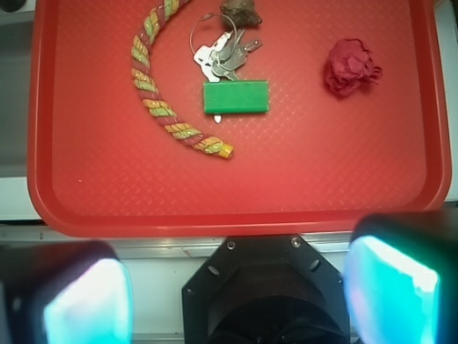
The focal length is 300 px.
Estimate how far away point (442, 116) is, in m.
0.291
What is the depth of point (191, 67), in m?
0.303
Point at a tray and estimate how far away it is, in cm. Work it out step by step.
Pixel: (238, 213)
Edges: (31, 90), (441, 80)
Size in pixels = √((441 − 31)² + (90 − 80)²) = 410 px
Actual size ≈ 41.4 cm
Distance from the camera = focal length × actual size / size in pixels = 300 × 41.4 / 410 = 30.3 cm
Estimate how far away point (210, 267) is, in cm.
27.9
